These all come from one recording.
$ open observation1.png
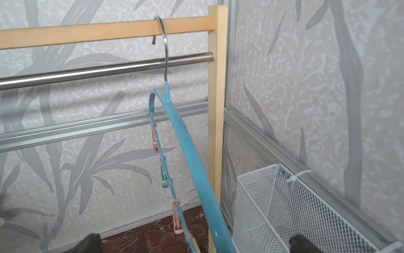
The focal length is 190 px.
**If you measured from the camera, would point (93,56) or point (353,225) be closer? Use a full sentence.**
Of point (93,56) and point (353,225), the shallower in depth is point (353,225).

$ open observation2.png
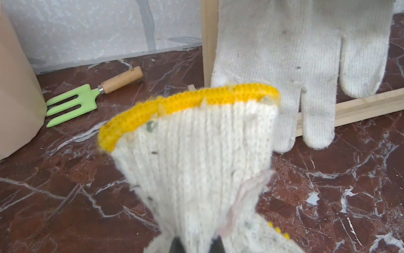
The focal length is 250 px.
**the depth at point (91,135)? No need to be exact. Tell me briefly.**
The distance between the lens and point (91,135) is 0.43 meters.

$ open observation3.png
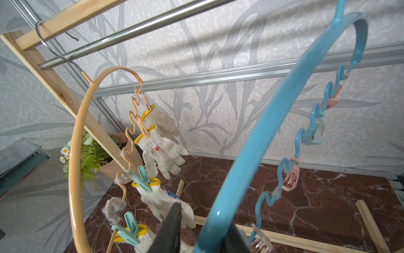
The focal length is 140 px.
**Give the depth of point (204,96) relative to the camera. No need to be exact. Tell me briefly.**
The camera sees point (204,96) at a depth of 0.54 meters.

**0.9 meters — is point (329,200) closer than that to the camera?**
Yes

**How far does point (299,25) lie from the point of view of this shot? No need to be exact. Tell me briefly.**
The distance from the camera to point (299,25) is 0.32 meters.

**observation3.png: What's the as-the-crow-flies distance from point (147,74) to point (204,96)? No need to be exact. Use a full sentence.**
Taking depth into account, point (147,74) and point (204,96) are 0.23 meters apart.

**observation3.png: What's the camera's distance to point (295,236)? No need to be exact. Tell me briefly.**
The distance between the lens and point (295,236) is 0.42 meters.

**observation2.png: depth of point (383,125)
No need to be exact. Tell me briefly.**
The camera sees point (383,125) at a depth of 0.42 meters.

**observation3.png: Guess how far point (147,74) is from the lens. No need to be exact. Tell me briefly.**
Point (147,74) sits 0.55 meters from the camera.

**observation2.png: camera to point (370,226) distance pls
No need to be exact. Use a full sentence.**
The distance between the camera and point (370,226) comes out to 0.33 meters.

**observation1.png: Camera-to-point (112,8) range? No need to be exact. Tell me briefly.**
Point (112,8) is at a depth of 0.40 meters.

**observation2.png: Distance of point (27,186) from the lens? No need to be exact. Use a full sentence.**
The estimated depth of point (27,186) from the camera is 0.38 meters.

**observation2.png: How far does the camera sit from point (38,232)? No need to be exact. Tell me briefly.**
The distance from the camera to point (38,232) is 0.34 meters.

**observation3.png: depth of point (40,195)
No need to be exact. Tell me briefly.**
Along the camera's viewing axis, point (40,195) is 0.57 meters out.

